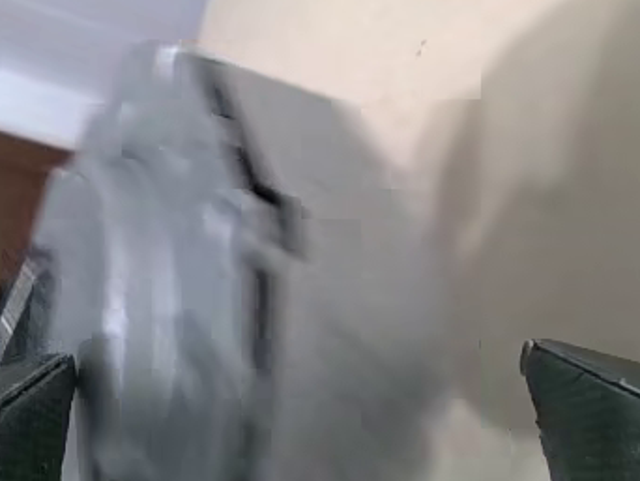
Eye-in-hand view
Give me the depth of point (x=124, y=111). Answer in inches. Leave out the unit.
4.6
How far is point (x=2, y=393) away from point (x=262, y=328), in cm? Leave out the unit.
3.0
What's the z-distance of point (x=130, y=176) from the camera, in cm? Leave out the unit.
11.0
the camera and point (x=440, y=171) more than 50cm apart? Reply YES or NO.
NO
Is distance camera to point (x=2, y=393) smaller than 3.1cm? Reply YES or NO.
NO
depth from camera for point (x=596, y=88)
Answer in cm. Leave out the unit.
16.9
